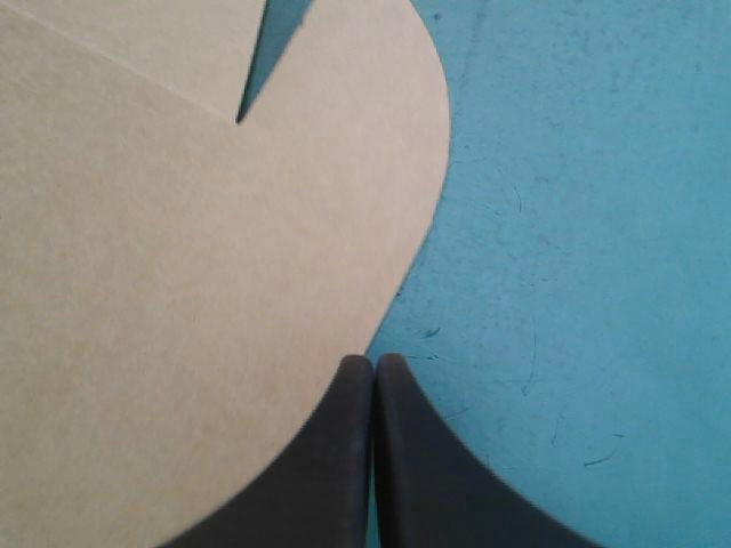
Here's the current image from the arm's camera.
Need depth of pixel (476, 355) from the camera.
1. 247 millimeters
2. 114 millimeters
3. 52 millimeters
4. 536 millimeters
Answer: 1
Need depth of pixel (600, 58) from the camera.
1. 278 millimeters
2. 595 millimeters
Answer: 1
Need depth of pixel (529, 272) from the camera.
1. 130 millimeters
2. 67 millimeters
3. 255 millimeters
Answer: 3
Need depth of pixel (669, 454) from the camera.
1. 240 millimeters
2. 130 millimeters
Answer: 1
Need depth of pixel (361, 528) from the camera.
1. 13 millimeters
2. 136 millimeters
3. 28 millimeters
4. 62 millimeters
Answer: 4
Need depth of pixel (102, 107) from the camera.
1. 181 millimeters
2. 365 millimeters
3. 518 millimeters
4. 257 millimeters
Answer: 4
